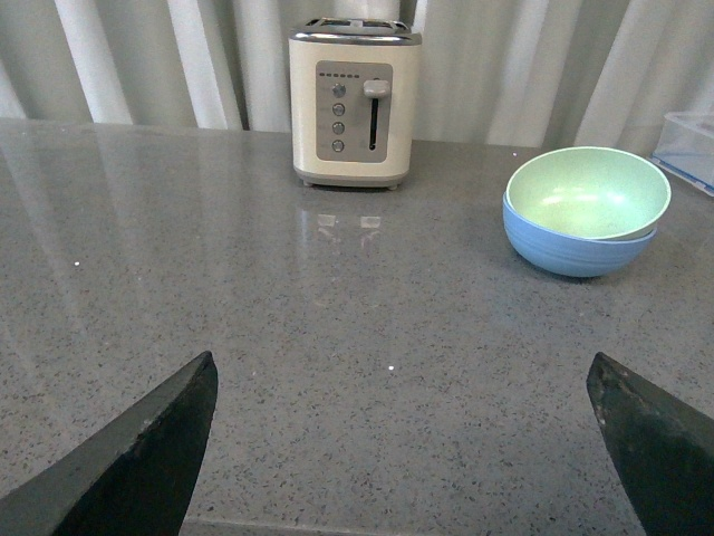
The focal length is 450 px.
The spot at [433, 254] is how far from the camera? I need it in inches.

~17.7in

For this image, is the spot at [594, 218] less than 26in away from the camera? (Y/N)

Y

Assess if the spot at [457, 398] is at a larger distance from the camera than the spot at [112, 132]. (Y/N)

N

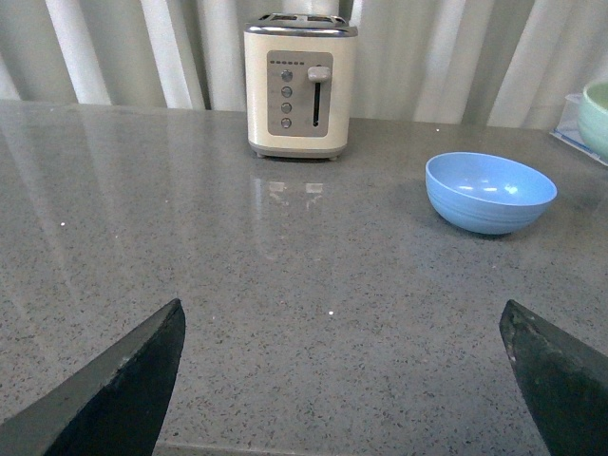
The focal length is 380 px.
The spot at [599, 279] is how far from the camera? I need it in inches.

~14.2in

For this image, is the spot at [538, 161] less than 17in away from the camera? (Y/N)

N

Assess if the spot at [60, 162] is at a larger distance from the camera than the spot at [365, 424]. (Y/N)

Y

